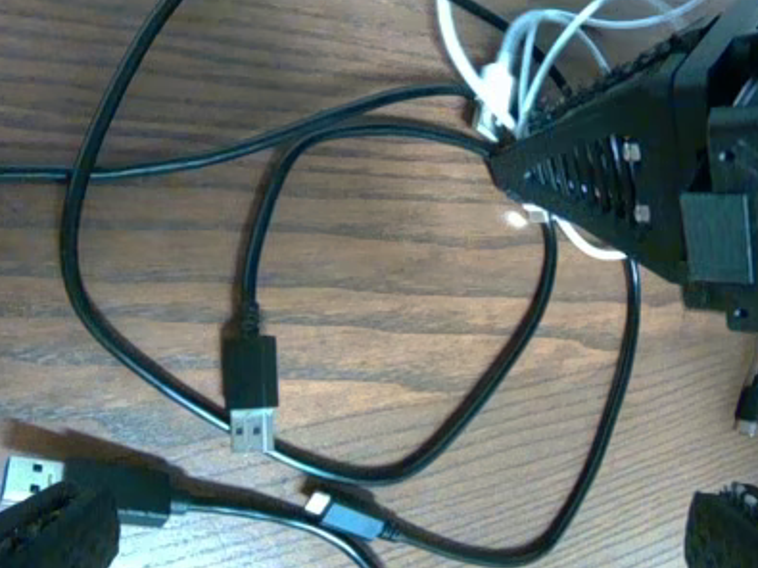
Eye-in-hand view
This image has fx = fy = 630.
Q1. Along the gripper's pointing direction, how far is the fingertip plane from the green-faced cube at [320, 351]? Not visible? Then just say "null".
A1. null

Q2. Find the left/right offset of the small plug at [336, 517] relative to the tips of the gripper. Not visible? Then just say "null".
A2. Something like 0.9 in left.

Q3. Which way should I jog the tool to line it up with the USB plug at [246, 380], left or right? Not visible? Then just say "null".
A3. Left.

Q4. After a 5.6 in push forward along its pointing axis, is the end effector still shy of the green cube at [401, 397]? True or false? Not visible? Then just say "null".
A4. null

